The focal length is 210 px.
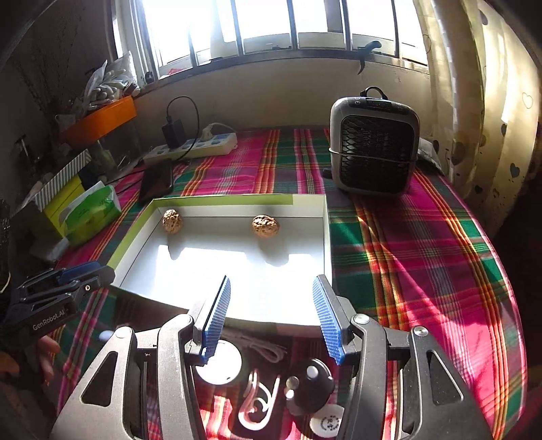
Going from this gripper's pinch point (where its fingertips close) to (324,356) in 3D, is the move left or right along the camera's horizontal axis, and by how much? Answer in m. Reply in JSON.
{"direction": "right", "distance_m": 0.042}

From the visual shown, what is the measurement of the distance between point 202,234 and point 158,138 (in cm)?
52.1

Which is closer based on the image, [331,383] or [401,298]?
[331,383]

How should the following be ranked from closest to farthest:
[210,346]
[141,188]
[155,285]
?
[210,346]
[155,285]
[141,188]

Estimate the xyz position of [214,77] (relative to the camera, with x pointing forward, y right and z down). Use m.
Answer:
(0.445, -0.148, -0.405)

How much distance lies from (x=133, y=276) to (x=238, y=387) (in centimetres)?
18.4

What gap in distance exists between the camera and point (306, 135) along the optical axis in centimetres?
46.1

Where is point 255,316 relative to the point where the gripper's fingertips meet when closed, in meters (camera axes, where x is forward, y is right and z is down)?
(0.044, -0.014, 0.043)

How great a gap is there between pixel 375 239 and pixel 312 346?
137mm

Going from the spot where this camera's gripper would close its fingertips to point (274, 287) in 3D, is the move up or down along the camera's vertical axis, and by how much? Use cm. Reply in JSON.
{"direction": "down", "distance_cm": 2.1}

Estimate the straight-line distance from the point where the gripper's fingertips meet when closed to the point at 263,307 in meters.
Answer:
0.061

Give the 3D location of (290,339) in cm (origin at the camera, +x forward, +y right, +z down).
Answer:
(15.1, 1.7, 9.2)

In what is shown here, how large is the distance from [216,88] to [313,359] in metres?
0.610

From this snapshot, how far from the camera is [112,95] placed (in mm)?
355

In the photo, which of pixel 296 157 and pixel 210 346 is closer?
pixel 210 346

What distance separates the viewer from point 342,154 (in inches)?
9.37

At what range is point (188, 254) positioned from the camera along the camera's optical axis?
0.234 meters

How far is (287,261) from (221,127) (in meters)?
0.431

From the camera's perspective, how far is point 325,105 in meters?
0.469

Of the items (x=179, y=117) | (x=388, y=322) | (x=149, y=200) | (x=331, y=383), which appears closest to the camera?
(x=331, y=383)

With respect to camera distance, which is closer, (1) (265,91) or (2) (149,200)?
(2) (149,200)

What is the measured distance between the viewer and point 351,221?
242 mm

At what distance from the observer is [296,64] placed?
15.93 inches

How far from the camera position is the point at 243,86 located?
18.11 inches

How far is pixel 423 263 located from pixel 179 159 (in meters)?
0.514

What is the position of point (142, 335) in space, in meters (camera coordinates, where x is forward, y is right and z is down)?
(0.068, -0.054, 0.047)

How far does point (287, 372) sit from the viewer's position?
5.26 inches
